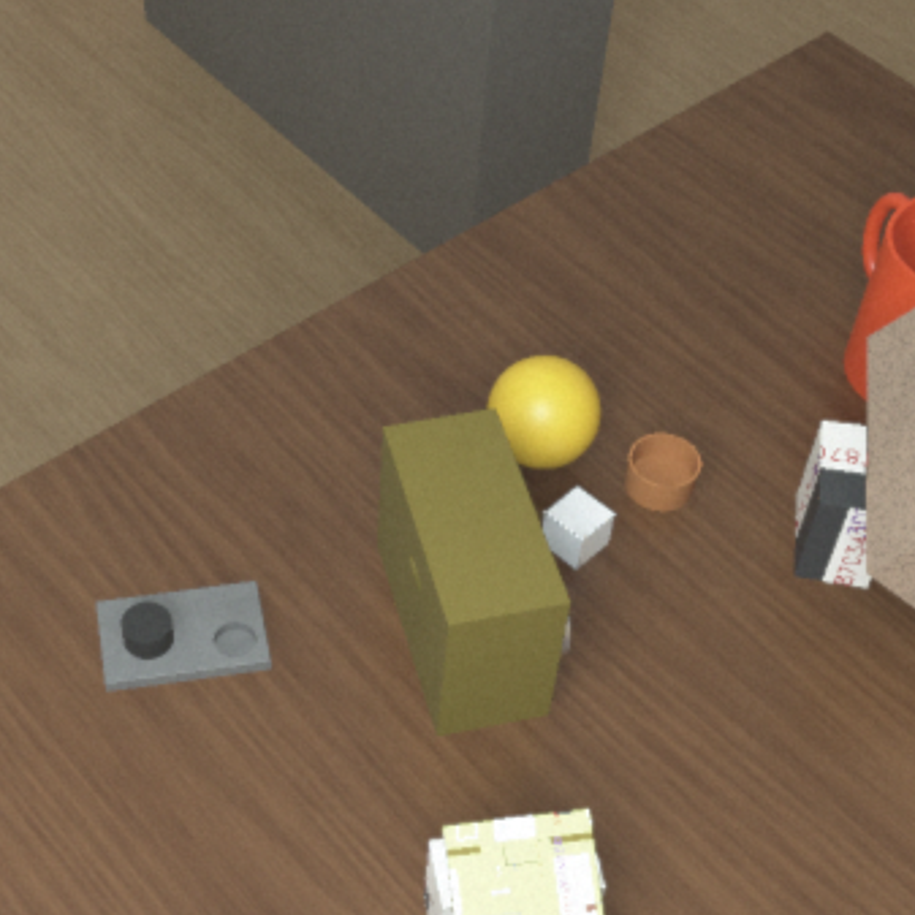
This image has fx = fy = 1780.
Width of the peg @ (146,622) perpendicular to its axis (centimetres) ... 3 cm
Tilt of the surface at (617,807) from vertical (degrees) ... 90 deg
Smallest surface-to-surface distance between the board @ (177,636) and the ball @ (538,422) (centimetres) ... 17 cm
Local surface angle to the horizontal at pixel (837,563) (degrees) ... 90 deg
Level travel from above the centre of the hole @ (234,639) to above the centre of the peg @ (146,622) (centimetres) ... 5 cm
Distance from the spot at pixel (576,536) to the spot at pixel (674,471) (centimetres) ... 10 cm
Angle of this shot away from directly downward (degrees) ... 41 deg
